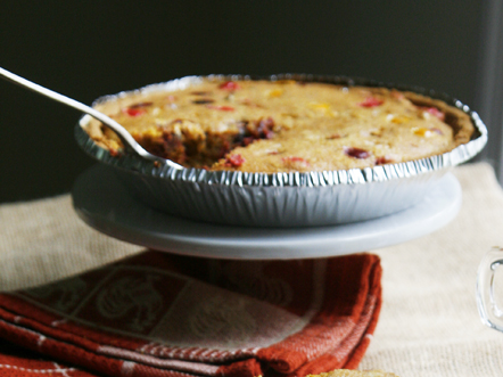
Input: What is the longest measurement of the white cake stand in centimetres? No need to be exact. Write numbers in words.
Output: twenty-one centimetres
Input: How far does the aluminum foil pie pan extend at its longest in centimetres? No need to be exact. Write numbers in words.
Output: twenty-two centimetres
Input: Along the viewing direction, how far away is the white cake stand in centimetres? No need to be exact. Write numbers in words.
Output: sixty-eight centimetres
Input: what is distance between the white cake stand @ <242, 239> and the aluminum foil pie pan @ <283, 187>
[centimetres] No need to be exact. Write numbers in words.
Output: four centimetres
